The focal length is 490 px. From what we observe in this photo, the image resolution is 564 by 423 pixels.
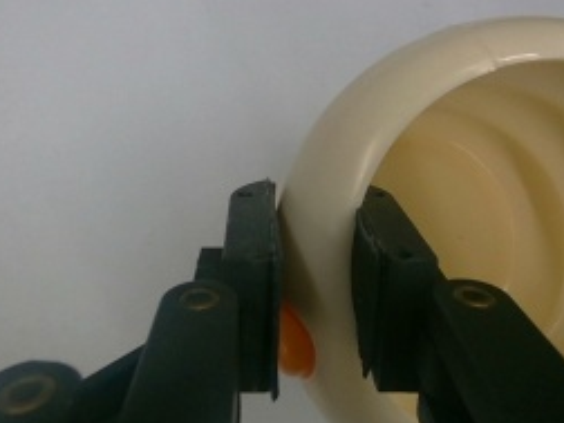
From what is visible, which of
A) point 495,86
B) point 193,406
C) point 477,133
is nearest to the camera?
point 193,406

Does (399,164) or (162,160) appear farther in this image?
(162,160)

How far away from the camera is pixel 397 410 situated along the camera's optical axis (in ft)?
0.321

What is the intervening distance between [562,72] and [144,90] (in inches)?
6.00

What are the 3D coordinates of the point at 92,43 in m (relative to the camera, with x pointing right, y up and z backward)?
(-0.080, 0.071, -0.201)

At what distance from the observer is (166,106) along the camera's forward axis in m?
0.204

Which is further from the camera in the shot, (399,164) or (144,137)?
(144,137)

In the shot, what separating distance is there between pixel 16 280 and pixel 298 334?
134 millimetres

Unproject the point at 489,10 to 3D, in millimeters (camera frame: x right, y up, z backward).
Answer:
(107, 105, -252)

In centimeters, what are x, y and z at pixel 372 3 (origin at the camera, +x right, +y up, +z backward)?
(4.4, 10.2, -23.6)

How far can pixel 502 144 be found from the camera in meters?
0.174

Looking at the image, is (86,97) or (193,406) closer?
(193,406)

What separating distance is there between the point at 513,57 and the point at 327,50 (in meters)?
0.132

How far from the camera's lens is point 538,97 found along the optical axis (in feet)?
0.495

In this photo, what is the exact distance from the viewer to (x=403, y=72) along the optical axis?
0.101 metres

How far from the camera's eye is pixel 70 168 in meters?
0.191

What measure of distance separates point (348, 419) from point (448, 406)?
1.41 inches

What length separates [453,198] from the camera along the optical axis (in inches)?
7.14

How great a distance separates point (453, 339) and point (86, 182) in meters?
0.165

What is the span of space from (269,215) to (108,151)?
127 mm

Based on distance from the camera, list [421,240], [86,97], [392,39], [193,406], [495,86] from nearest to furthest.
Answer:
1. [193,406]
2. [421,240]
3. [495,86]
4. [86,97]
5. [392,39]

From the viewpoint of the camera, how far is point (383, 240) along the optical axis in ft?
0.268

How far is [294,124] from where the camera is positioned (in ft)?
0.711
